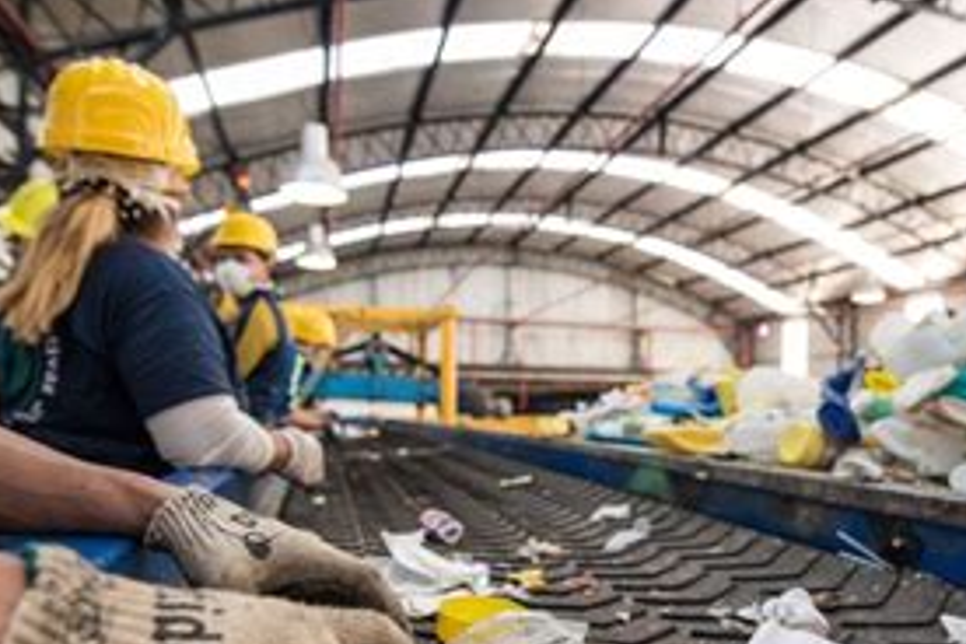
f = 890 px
### Estimate the actual length of the yellow hard hat located at x=117, y=117.
0.27 m

### What is the distance between the woman wearing yellow hard hat located at x=124, y=299 and the yellow hard hat located at x=117, y=117, measured point to point?
0.43 m

